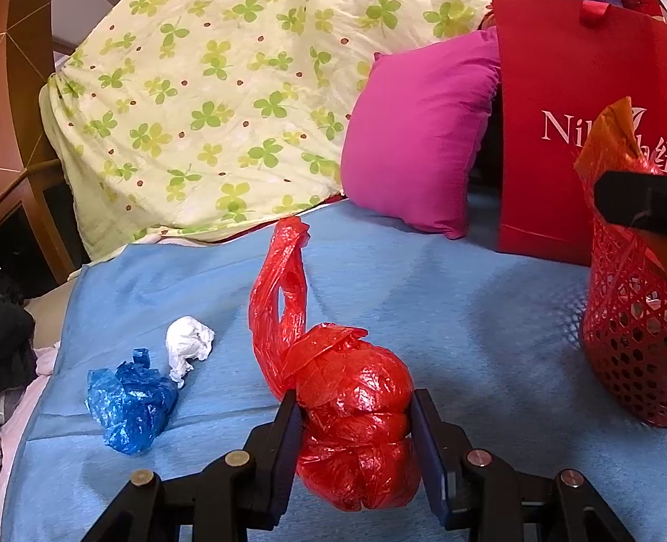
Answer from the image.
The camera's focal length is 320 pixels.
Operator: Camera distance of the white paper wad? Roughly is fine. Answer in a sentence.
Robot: From the lens, the white paper wad is about 32 cm away.
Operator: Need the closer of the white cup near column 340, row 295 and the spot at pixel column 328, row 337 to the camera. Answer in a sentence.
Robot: I'd need a view that shows the white cup, and this one doesn't.
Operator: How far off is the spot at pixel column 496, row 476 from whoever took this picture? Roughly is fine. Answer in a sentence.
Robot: Looking through the camera, the spot at pixel column 496, row 476 is about 6 cm away.
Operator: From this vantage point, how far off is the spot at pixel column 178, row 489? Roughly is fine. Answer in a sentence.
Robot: In this image, the depth of the spot at pixel column 178, row 489 is roughly 6 cm.
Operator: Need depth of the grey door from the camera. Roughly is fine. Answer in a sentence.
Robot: This image doesn't seem to have a grey door in it.
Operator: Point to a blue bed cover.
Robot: column 485, row 322
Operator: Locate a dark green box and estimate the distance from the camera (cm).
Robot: I don't see the dark green box anywhere in the frame.
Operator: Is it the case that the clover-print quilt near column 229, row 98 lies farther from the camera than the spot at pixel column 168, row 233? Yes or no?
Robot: Yes
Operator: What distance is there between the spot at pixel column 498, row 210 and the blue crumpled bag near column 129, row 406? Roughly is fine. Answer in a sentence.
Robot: Going straight from the spot at pixel column 498, row 210 to the blue crumpled bag near column 129, row 406 covers 60 cm.
